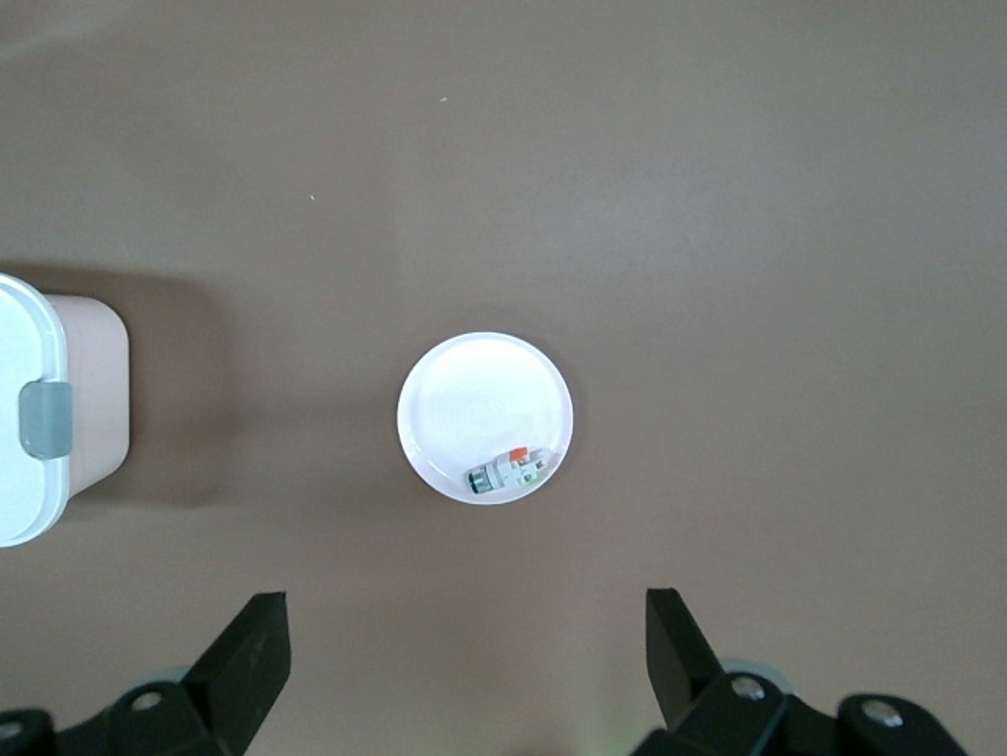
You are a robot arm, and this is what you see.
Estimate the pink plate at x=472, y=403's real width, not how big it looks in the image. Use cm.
About 18.6 cm
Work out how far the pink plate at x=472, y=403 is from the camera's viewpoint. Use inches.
About 25.8 in
